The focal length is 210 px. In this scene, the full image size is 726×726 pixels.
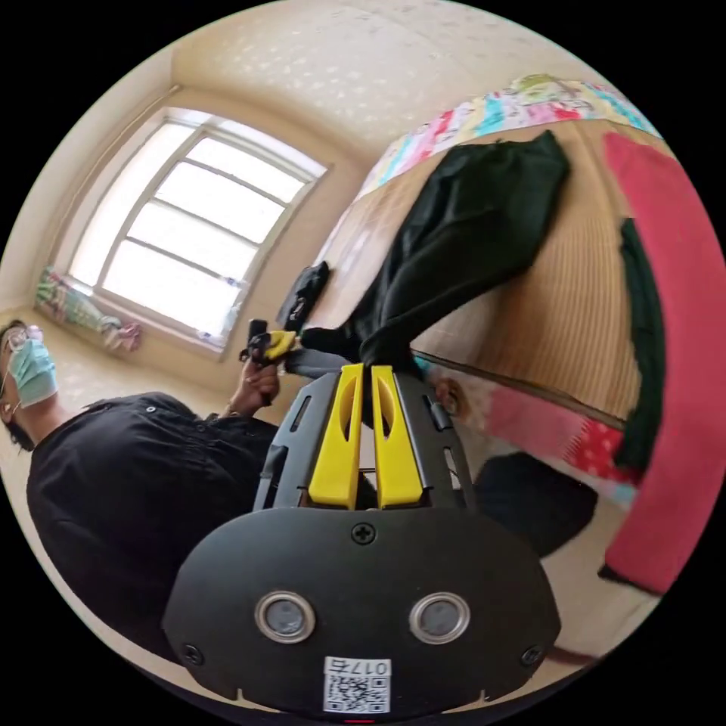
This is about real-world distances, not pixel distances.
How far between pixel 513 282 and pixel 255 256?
184.7cm

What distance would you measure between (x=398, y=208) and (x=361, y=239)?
0.207m

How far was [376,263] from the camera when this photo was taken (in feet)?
1.911

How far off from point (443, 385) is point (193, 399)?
1.628 m

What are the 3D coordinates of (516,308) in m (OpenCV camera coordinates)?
(0.202, -0.084, 0.236)

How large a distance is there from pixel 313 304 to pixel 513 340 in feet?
2.723

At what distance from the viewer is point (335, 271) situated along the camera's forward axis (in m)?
0.861

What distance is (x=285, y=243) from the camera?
143.9cm

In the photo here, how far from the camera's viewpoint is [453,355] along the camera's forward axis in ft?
0.972

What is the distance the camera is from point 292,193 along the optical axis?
4.840ft

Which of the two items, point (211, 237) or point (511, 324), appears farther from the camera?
point (211, 237)

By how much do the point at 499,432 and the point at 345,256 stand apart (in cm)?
87.2

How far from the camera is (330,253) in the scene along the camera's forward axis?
101.8 cm

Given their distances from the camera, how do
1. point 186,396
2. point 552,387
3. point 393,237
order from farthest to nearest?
point 186,396, point 393,237, point 552,387

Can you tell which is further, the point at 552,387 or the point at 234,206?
the point at 234,206

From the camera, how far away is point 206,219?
3.862ft

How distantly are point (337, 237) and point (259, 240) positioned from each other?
3.013 ft

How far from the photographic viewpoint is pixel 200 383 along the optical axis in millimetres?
1390

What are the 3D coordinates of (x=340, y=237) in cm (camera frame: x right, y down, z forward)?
(-13.1, -71.4, 100.4)

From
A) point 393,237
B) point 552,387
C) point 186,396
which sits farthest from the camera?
point 186,396

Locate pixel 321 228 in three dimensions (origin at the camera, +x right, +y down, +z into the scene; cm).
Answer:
(-35.9, -118.1, 151.1)

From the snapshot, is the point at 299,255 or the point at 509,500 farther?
the point at 299,255

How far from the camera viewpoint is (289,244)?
145.2 centimetres
